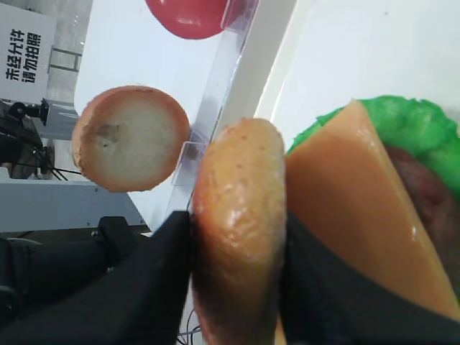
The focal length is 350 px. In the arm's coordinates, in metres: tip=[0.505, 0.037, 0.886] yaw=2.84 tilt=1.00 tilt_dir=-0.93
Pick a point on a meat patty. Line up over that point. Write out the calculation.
Meat patty: pixel (433, 200)
Spot straight below the gripper: (311, 229)
Error right in the image ≈ 0.045 m
Error up in the image ≈ 0.012 m
Image right, in the arm's axes = (cos(yaw), sin(yaw)) = (cos(2.84), sin(2.84)) = (-0.955, 0.297)
Image up, in the arm's axes = (-sin(yaw), cos(yaw)) = (-0.297, -0.955)
Move = error right · image right + error up · image up = 0.045 · (-0.955, 0.297) + 0.012 · (-0.297, -0.955) = (-0.047, 0.002) m
Goal = tip + move = (0.505, 0.037) + (-0.047, 0.002) = (0.458, 0.039) m
Distance to move = √((-0.047)² + 0.002²) = 0.047 m
Lined up to begin with (within 0.02 m)? 0.047 ≥ 0.02, so no
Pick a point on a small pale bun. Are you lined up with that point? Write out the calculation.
Small pale bun: pixel (131, 131)
Spot straight below the gripper: (311, 229)
Error right in the image ≈ -0.175 m
Error up in the image ≈ 0.071 m
Image right, in the arm's axes = (cos(yaw), sin(yaw)) = (cos(2.84), sin(2.84)) = (-0.955, 0.297)
Image up, in the arm's axes = (-sin(yaw), cos(yaw)) = (-0.297, -0.955)
Move = error right · image right + error up · image up = -0.175 · (-0.955, 0.297) + 0.071 · (-0.297, -0.955) = (0.146, -0.120) m
Goal = tip + move = (0.505, 0.037) + (0.146, -0.120) = (0.651, -0.083) m
Distance to move = √(0.146² + (-0.120)²) = 0.189 m
Lined up (within 0.02 m)? 0.189 ≥ 0.02, so no
